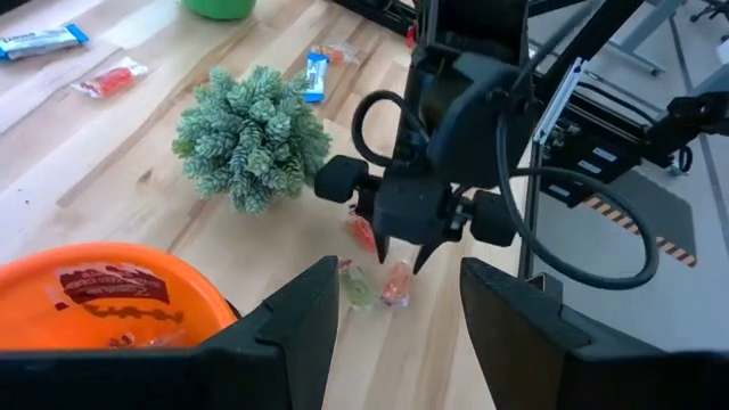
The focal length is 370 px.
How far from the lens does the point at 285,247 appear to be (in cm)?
40.2

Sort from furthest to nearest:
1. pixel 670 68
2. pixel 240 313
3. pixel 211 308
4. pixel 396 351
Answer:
pixel 670 68, pixel 396 351, pixel 240 313, pixel 211 308

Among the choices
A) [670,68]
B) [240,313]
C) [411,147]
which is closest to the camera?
[411,147]

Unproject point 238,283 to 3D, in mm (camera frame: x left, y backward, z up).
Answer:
(129, -368, -74)

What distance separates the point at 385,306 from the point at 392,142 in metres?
0.240

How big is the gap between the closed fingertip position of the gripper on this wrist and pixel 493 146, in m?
0.144

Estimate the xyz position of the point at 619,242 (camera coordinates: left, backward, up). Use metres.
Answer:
(-1.312, -1.909, -0.174)

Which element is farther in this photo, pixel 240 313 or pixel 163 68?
pixel 163 68

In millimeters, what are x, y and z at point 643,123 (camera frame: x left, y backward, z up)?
(-541, -717, 167)

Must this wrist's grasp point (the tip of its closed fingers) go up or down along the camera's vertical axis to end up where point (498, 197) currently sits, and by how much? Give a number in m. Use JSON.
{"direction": "up", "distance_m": 0.029}

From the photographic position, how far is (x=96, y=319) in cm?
26.8

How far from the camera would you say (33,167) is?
1.207ft

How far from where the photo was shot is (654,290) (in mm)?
1772

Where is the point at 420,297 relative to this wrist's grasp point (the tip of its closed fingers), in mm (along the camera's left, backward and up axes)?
(-50, -308, -82)

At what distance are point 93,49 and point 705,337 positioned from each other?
242.9 cm

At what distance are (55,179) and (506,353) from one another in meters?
0.455

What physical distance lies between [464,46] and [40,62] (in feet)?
1.611

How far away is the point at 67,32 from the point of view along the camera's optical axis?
17.72 inches

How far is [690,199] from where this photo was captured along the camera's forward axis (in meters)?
2.259

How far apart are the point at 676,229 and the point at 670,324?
26.35 inches

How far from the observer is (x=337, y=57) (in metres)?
0.594

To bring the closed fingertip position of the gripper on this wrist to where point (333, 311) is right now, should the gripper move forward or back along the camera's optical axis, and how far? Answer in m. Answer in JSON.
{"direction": "back", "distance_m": 0.017}

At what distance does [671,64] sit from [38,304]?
423.5cm

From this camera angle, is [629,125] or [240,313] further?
[629,125]

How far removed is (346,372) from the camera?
35.4cm

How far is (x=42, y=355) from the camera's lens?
35 mm

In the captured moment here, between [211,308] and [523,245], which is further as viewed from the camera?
[523,245]
